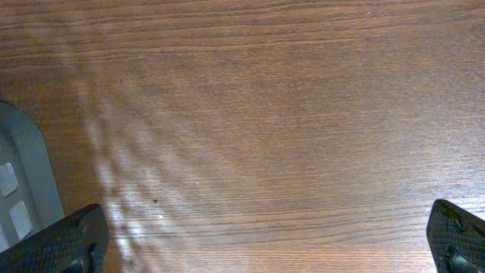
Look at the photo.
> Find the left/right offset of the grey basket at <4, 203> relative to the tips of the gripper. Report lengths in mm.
Around 182 mm left.
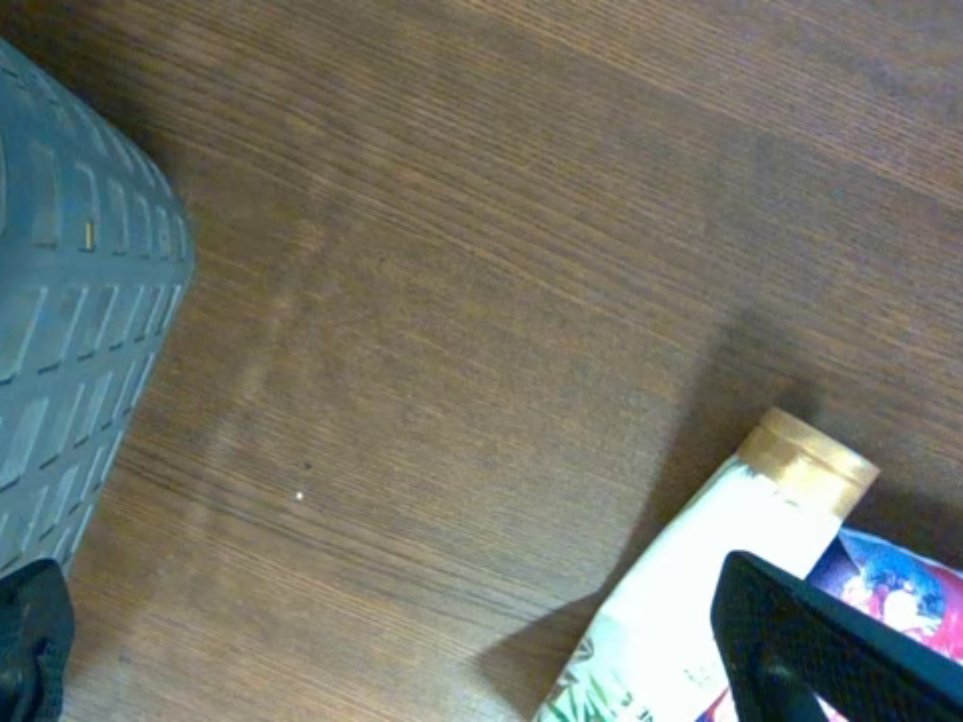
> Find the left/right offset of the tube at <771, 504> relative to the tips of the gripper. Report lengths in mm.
Around 156 mm right.
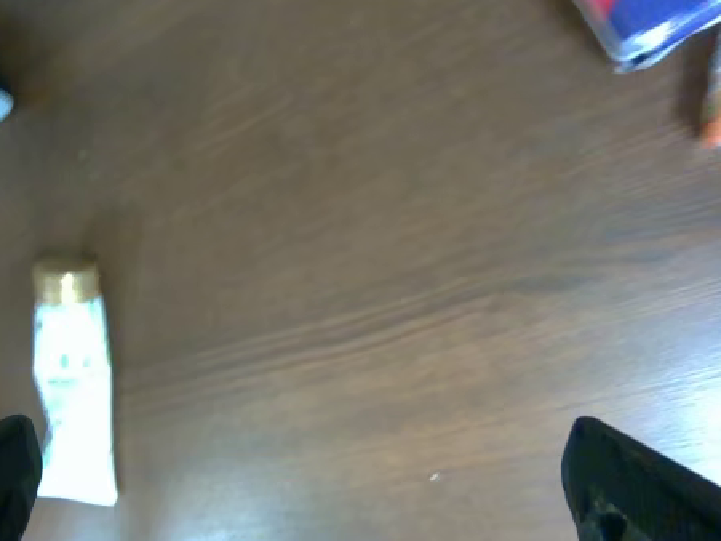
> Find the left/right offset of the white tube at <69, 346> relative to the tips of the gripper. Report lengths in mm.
Around 181 mm left.
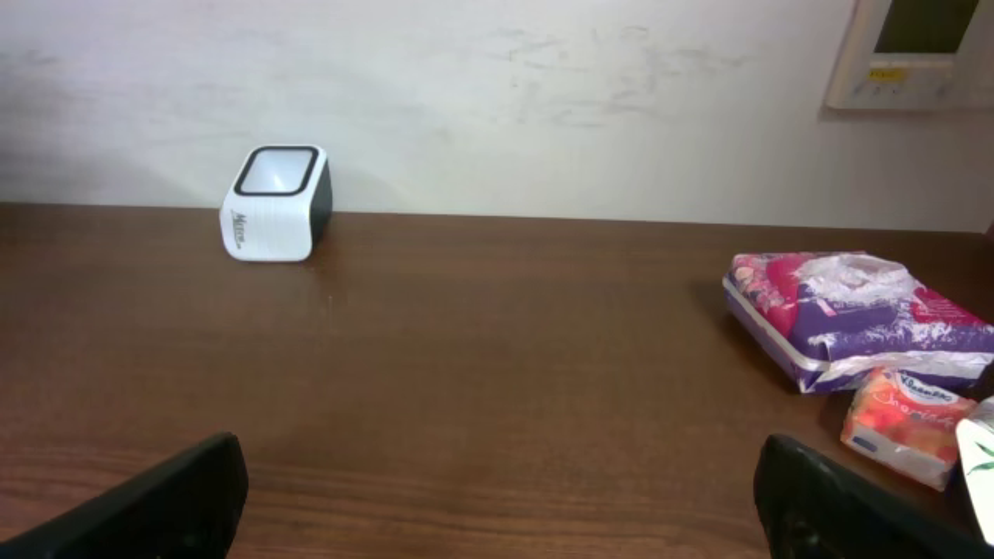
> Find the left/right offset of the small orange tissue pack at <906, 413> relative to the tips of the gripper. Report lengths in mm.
Around 253 mm right.
